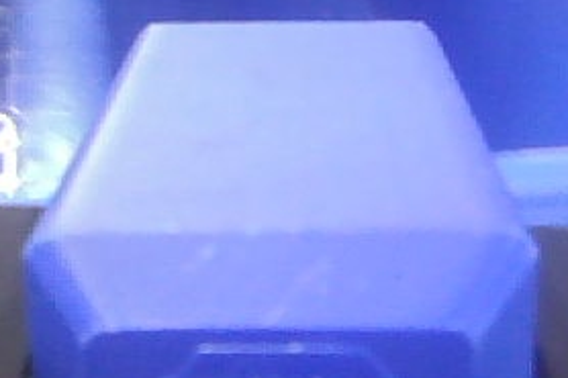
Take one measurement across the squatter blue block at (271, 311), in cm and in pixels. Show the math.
Real span ≈ 4.2 cm
Opposite edges: (29, 311), (534, 311)
Span in the image = 534 - 29 = 505 px
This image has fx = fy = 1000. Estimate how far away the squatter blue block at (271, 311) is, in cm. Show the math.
Depth = focal length · real span / span in the image = 1000 · 4.2 / 505 = 8.3 cm
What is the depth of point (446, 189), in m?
0.09
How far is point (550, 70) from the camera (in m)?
0.47
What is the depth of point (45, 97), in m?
0.61
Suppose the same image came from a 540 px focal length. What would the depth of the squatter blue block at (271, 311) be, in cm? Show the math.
Depth = focal length · real span / span in the image = 540 · 4.2 / 505 = 4.5 cm
